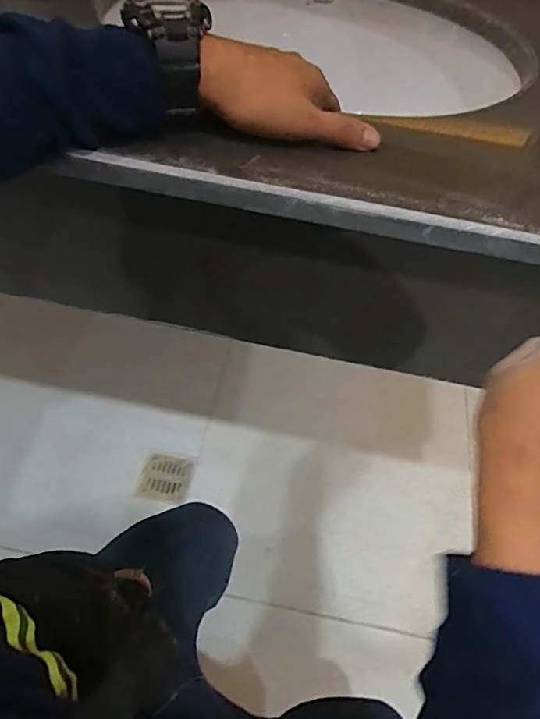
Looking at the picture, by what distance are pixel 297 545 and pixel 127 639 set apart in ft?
2.04

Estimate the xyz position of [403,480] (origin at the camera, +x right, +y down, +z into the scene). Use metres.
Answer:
(0.293, 0.267, 1.082)

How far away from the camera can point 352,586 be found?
0.96 meters

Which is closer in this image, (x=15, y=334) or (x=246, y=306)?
(x=246, y=306)

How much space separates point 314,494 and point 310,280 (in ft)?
2.43

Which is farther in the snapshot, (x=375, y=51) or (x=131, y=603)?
(x=375, y=51)

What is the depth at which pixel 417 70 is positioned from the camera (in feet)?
2.13

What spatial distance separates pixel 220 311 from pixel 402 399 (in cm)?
75.9

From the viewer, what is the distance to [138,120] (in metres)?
0.33

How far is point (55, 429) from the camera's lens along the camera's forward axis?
3.487 feet

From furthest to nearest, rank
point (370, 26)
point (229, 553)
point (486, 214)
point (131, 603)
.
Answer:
point (229, 553), point (370, 26), point (131, 603), point (486, 214)

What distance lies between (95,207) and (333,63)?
0.48 meters

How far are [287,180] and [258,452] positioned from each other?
2.750 ft

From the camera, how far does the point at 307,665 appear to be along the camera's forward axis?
0.86 meters

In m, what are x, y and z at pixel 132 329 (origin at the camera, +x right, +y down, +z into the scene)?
(-0.342, -0.075, 1.222)

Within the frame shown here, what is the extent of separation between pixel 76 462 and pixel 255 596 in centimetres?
45.7

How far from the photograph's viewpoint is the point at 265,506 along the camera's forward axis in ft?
3.39

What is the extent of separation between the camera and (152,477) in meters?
1.05

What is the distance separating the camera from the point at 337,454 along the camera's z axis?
3.713ft

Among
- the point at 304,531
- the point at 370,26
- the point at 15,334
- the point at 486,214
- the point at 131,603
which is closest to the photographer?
the point at 486,214

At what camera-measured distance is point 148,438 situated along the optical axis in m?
1.09

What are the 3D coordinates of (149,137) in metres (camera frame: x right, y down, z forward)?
(-0.084, -0.154, 0.341)

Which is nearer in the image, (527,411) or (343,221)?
(527,411)
